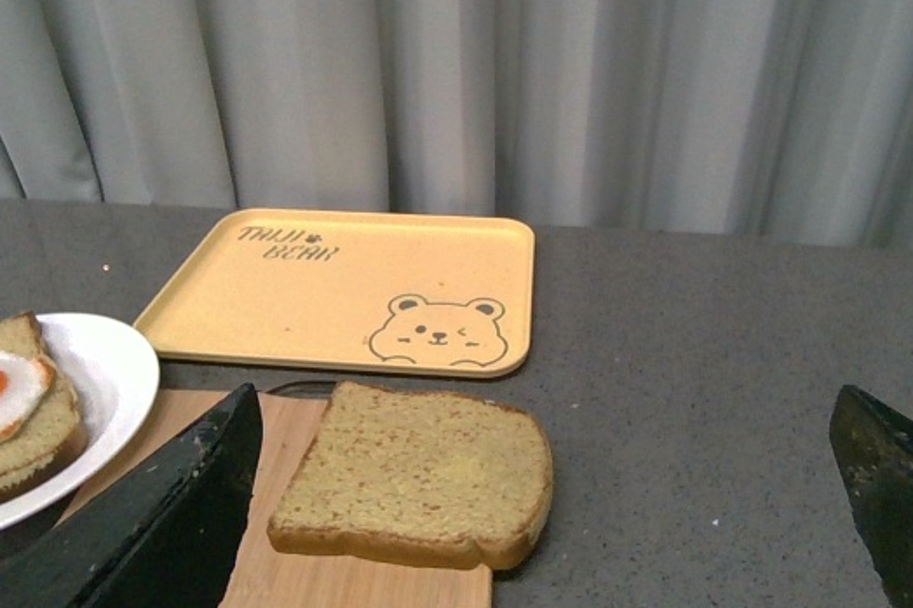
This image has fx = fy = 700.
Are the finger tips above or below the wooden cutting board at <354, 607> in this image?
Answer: Above.
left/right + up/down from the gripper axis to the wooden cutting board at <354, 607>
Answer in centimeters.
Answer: Left: 6.8cm, down: 25.4cm.
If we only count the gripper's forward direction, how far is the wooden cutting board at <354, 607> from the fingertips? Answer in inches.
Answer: Around 5.1in.
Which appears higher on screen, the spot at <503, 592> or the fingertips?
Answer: The fingertips.
